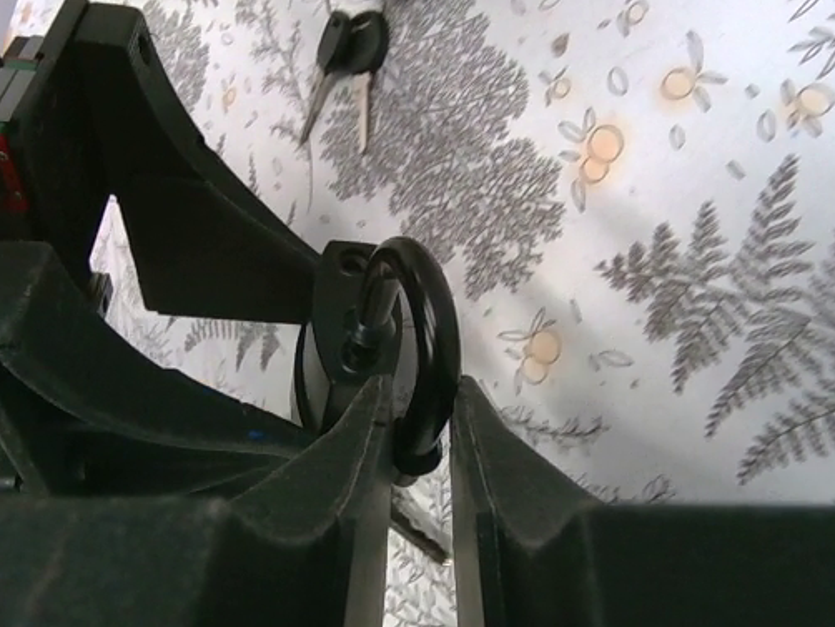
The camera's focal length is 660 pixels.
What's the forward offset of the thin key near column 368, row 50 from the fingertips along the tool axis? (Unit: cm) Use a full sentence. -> To be level with the thin key near column 368, row 50, the gripper must still advance 14.9 centimetres.
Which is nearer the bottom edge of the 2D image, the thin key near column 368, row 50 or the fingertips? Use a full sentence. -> The fingertips are nearer the bottom of the 2D image than the thin key near column 368, row 50.
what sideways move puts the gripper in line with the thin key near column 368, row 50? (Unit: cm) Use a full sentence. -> The side offset from the fingertips to the thin key near column 368, row 50 works out to 2.2 centimetres to the left.
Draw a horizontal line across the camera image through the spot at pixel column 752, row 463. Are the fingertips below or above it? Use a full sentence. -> The fingertips appear above the spot at pixel column 752, row 463 in the camera image.
